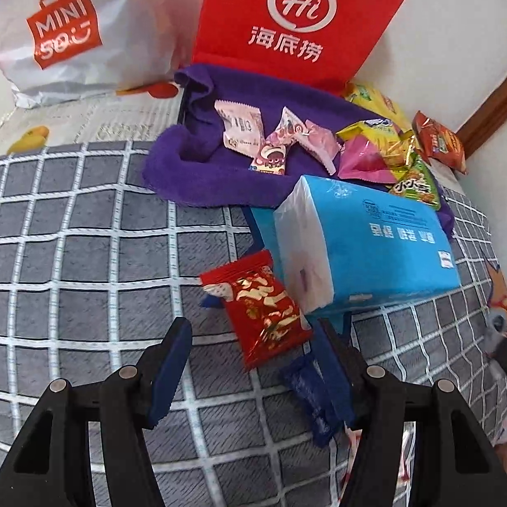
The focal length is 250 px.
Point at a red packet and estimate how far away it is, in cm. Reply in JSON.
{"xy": [269, 325], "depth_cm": 14.0}
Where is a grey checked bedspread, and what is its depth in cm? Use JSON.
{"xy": [61, 268], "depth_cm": 13.6}
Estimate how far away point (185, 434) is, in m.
0.117
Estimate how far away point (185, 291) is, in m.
0.158
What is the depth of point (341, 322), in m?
0.180
